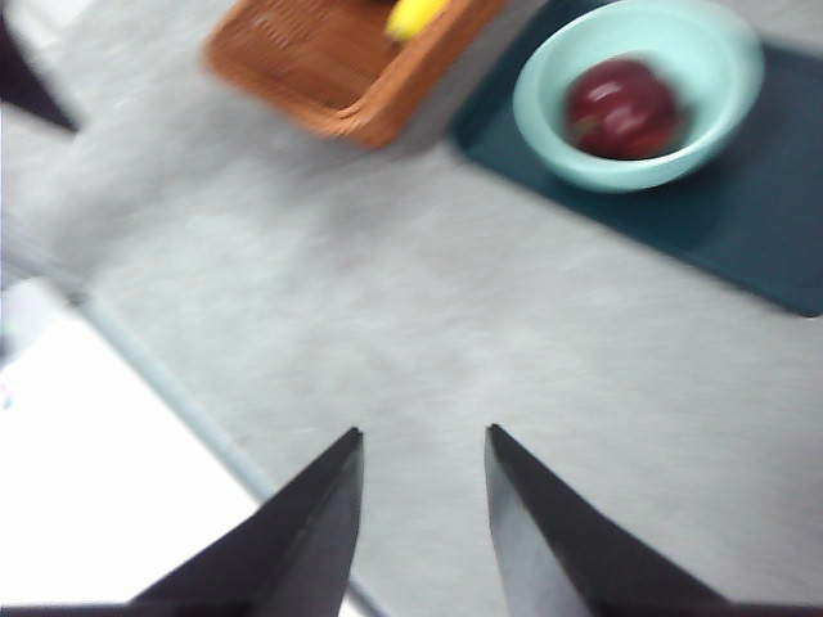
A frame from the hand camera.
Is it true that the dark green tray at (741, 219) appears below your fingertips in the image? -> No.
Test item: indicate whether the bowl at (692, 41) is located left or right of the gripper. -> My answer: right.
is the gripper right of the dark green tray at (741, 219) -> no
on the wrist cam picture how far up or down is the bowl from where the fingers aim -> Go 9.3 centimeters up.
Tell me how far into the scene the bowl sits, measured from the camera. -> I'd say 33.6 centimeters.
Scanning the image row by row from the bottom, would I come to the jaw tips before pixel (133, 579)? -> No.
